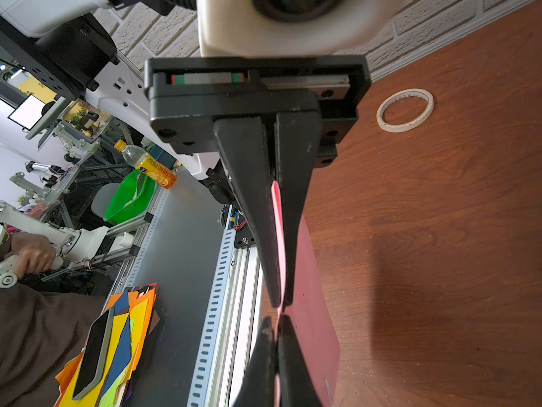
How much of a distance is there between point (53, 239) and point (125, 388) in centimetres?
58.0

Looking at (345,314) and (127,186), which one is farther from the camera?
(127,186)

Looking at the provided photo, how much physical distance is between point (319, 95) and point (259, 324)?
0.354 metres

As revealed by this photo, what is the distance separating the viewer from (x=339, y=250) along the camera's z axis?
354mm

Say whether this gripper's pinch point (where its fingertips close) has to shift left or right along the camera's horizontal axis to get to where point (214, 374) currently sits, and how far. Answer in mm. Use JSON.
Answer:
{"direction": "left", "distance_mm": 94}

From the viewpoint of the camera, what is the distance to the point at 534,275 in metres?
0.223

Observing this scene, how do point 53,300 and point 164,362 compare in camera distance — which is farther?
point 53,300

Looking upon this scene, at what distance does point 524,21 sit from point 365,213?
1.272 ft

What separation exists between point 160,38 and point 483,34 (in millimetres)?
669

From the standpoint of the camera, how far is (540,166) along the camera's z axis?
258mm

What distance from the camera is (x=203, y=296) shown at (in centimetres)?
47.8

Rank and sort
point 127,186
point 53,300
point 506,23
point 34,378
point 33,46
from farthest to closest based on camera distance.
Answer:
point 127,186, point 53,300, point 34,378, point 506,23, point 33,46

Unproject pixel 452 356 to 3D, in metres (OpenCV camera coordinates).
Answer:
(0.187, 0.147, 0.232)

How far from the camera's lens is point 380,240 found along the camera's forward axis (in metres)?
0.325

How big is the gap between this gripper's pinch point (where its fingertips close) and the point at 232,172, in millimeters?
66

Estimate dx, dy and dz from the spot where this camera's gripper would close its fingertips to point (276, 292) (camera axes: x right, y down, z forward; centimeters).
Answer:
(-0.1, -0.9, 1.5)

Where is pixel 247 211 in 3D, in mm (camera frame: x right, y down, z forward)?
(-11, 3, 107)

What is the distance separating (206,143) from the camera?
12.2 centimetres

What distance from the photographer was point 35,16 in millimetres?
210

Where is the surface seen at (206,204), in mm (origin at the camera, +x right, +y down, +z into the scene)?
(-177, 2, 635)

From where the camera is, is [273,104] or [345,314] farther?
[345,314]

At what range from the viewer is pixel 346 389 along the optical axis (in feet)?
0.886

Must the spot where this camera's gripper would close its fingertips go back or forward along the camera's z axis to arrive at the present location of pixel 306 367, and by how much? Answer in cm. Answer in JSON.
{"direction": "back", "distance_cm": 2.9}

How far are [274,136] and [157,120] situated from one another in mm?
52

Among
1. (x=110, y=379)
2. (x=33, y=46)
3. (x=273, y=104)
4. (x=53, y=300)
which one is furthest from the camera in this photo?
(x=53, y=300)

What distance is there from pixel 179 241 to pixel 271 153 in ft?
1.895

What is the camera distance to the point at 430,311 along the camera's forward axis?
0.845ft
